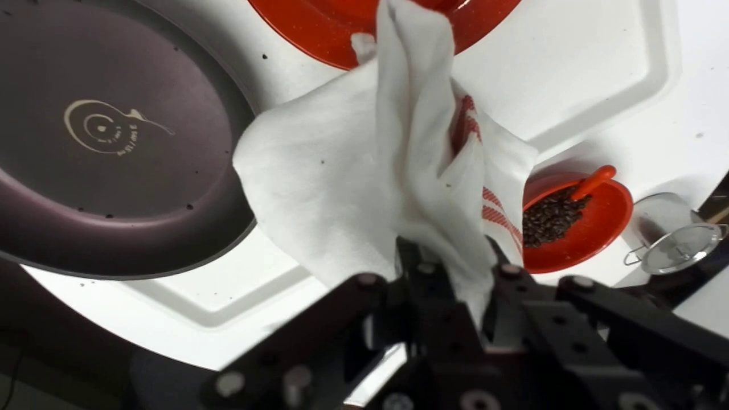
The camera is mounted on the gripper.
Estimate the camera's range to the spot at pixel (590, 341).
about 0.092 meters
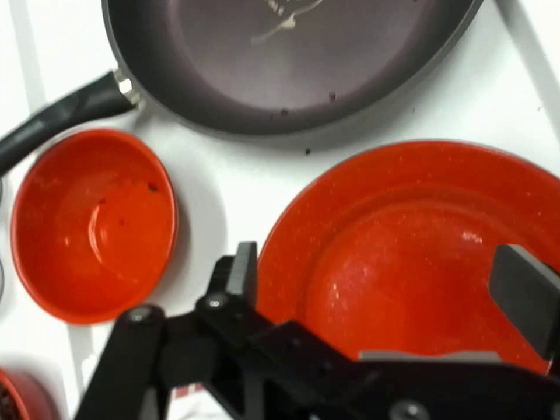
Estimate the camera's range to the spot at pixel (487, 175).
about 0.293 meters
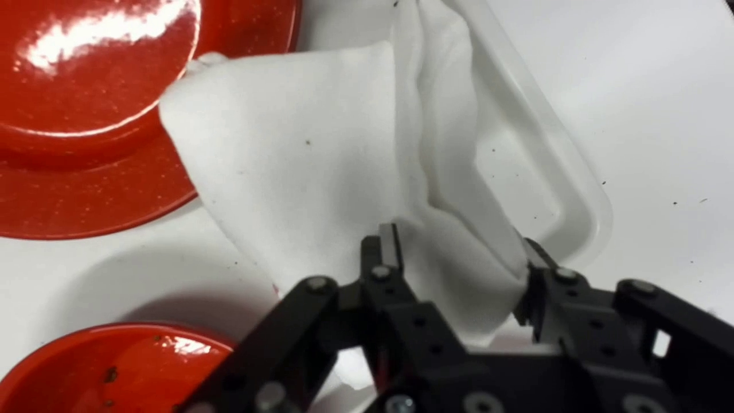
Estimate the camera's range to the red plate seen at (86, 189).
about 0.213 meters
